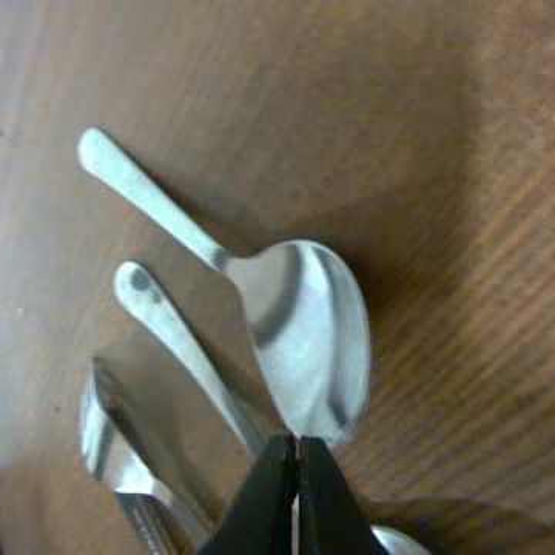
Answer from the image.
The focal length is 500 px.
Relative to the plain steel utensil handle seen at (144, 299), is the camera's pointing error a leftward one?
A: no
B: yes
A
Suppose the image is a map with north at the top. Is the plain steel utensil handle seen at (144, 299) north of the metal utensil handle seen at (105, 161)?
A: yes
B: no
B
